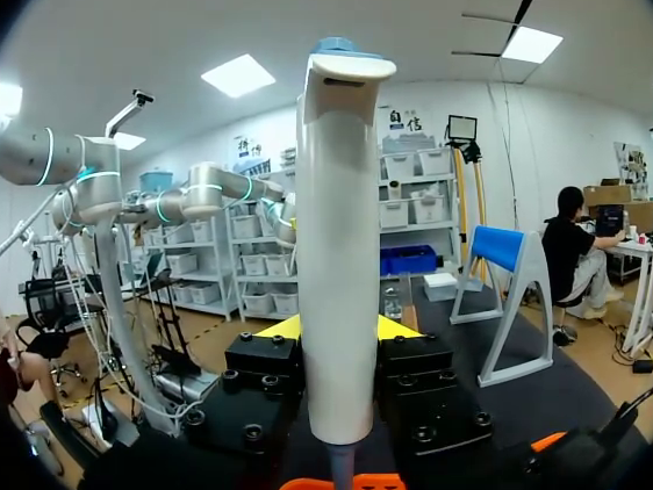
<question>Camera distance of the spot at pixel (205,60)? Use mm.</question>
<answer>Along the camera's viewing axis, the spot at pixel (205,60) is 1580 millimeters out.</answer>
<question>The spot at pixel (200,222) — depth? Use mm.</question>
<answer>The camera is separated from the spot at pixel (200,222) by 2655 millimeters.</answer>
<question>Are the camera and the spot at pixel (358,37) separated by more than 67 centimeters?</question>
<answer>Yes.</answer>
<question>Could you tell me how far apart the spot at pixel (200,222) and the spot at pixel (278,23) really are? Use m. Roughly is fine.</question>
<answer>The Euclidean distance from the spot at pixel (200,222) to the spot at pixel (278,23) measures 2.27 meters.</answer>
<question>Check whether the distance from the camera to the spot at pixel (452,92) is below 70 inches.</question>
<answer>No.</answer>
